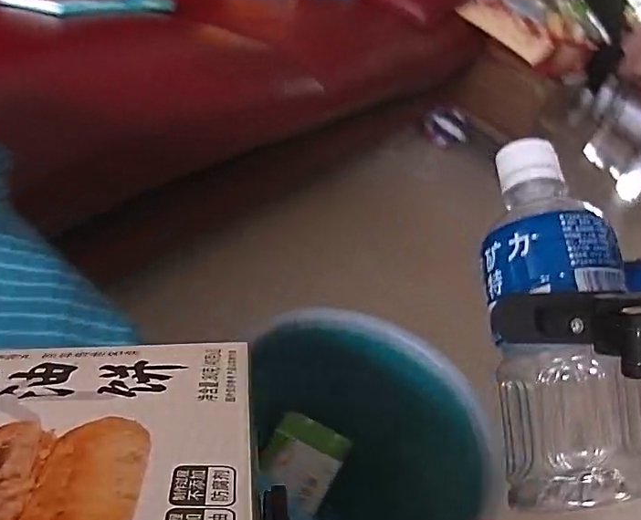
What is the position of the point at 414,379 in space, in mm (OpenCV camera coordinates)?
(82, 100, 473)

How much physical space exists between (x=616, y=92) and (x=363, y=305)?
3.596 m

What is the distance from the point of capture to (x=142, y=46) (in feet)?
2.644

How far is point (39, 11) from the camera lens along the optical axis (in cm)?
82.7

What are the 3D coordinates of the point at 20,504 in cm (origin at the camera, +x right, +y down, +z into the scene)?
(-5.2, 4.1, 8.1)

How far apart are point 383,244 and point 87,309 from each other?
3.589 feet

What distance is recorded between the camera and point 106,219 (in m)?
0.700

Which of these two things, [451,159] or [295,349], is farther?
[451,159]

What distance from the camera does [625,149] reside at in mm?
3274

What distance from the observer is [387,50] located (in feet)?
4.237

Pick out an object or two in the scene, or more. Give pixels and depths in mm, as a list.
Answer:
- floor (615, 202): 2319 mm

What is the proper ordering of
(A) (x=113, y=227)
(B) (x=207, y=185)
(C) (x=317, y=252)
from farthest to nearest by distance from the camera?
(C) (x=317, y=252) → (B) (x=207, y=185) → (A) (x=113, y=227)

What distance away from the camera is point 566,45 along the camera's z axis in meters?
1.650

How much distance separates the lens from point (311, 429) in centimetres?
50.9

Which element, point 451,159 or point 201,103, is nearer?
point 201,103

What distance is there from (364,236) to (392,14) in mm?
694

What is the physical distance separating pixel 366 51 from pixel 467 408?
976 millimetres

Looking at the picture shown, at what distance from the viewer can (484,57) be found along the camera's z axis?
1723 mm
